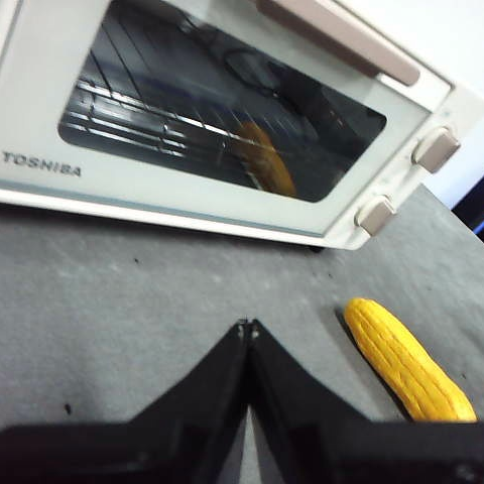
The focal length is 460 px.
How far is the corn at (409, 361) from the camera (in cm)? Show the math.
Physical size ≈ 4.1 cm
Edge pixels: (386, 383), (424, 349)
Size in pixels = √((424 - 386)² + (383 - 349)²) = 51 px
Distance = focal length · physical size / size in pixels = 460 · 4.1 / 51 = 37.0 cm
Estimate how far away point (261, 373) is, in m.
0.098
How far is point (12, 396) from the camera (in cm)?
20.0
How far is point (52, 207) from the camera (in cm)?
26.1
